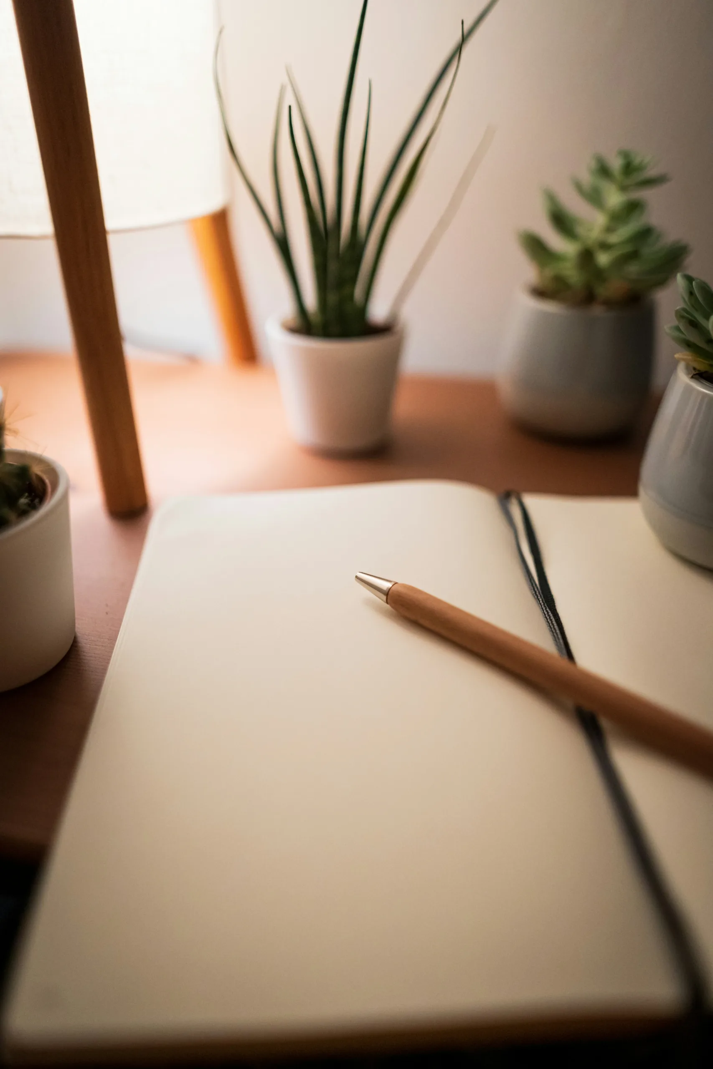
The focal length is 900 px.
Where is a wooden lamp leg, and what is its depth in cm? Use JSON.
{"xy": [224, 284], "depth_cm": 58.5}
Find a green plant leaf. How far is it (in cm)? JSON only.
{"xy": [255, 198], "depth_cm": 43.8}
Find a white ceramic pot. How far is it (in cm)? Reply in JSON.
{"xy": [576, 366], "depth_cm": 48.1}
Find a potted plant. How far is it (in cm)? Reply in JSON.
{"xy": [590, 307], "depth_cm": 48.4}
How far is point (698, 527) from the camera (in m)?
0.38
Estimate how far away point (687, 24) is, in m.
0.49
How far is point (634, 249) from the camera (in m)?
0.46
